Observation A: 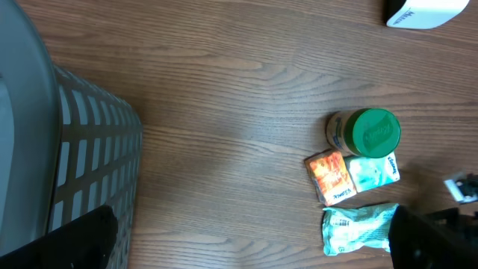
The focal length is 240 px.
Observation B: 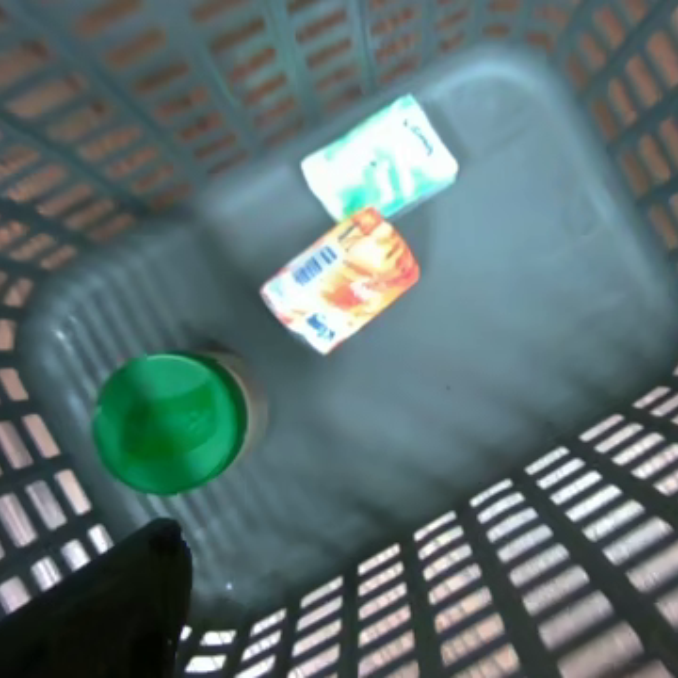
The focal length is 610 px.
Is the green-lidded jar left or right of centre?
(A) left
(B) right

A

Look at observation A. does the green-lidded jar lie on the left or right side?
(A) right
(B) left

A

